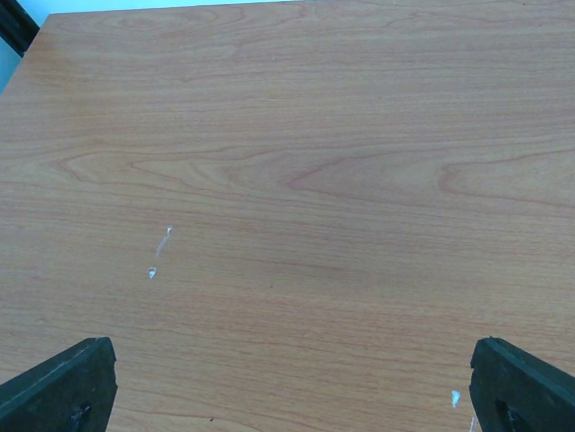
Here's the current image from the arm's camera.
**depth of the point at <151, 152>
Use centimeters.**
31.9 centimeters

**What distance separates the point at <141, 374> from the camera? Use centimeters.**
23.8 centimeters

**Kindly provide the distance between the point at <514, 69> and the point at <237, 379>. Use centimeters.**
30.9 centimeters

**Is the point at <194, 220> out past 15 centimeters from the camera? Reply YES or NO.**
YES

